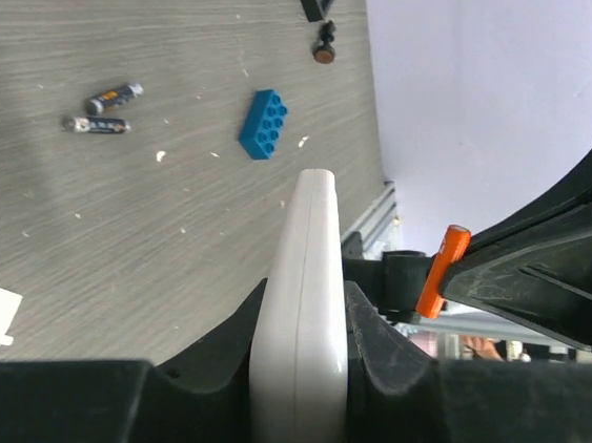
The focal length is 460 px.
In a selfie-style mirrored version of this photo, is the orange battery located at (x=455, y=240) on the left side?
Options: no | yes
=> yes
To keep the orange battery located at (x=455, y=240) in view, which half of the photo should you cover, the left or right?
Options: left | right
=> left
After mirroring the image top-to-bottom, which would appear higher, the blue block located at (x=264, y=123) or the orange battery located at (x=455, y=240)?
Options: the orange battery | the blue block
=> the orange battery
